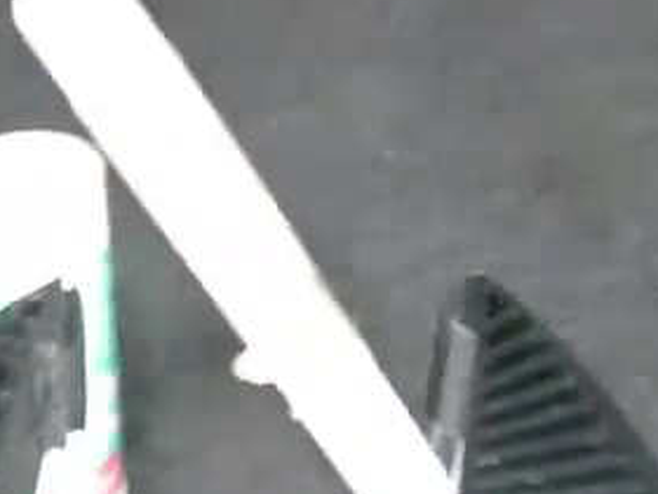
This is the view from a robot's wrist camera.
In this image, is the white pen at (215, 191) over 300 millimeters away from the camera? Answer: no
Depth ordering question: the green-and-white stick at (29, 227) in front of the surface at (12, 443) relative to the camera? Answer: no
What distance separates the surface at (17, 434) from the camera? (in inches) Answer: 4.3 inches
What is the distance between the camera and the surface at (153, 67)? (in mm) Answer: 142 millimeters
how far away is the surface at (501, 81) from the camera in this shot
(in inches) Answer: 5.9 inches
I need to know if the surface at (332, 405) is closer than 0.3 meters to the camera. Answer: yes
